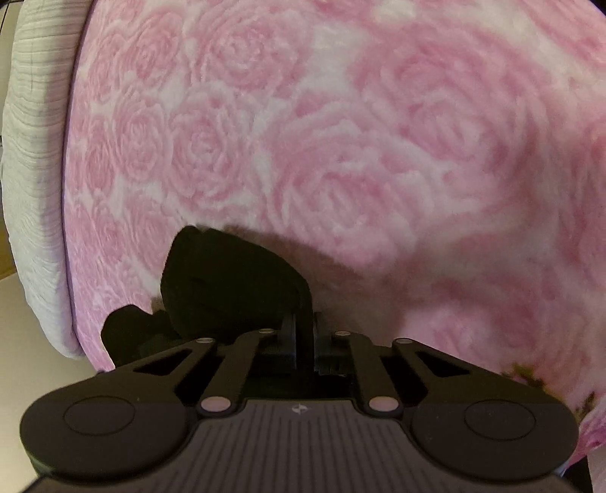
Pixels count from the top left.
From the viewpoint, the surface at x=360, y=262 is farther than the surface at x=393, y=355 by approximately 0.06 metres.
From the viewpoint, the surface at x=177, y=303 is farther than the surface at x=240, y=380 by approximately 0.08 metres.
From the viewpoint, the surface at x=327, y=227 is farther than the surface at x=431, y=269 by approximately 0.02 metres.
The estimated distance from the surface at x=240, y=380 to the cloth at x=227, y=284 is 0.08 metres.
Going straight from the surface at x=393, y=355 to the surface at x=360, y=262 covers 0.06 metres.
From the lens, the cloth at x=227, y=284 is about 0.14 metres away.
